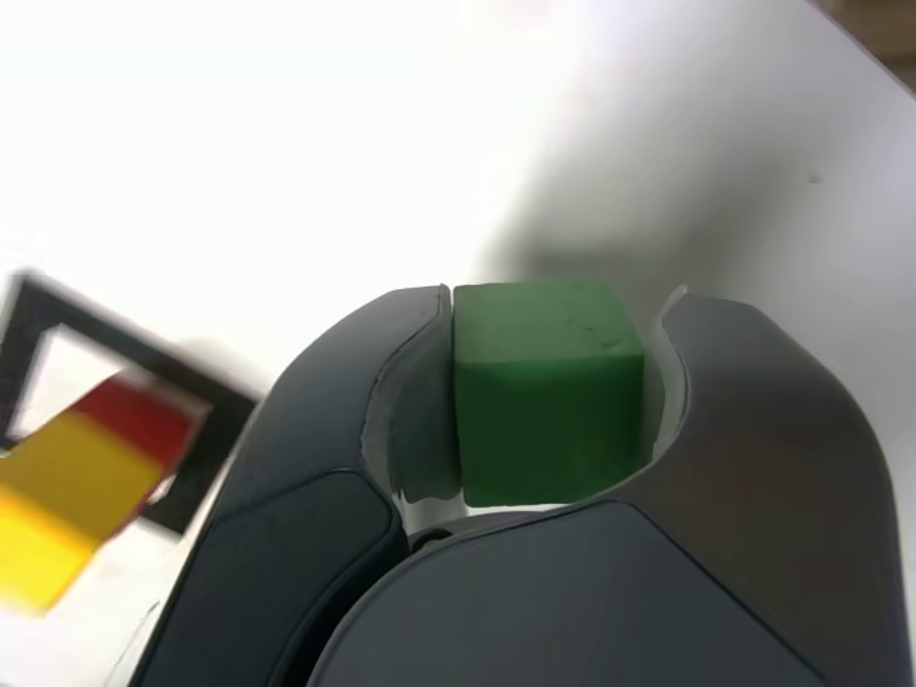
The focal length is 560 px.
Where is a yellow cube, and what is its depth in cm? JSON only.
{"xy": [59, 494], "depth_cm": 17.7}
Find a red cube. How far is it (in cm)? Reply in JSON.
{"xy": [140, 420], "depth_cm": 22.8}
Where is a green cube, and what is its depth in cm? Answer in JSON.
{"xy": [546, 390], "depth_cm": 10.7}
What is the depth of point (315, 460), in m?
0.077
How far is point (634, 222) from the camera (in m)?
0.204
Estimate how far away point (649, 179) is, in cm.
19.7
